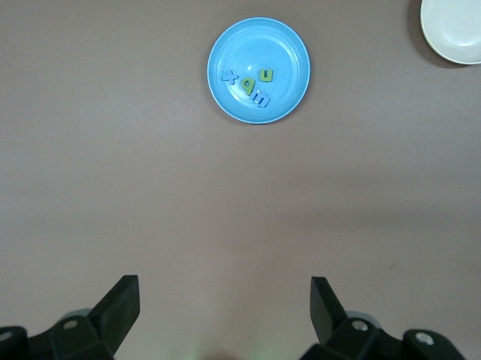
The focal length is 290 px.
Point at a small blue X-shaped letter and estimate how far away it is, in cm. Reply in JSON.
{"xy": [229, 76], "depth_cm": 58.4}
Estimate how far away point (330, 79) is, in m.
0.582
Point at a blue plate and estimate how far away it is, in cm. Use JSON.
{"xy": [258, 65], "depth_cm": 57.8}
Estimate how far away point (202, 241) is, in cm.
65.2
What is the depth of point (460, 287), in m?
0.635
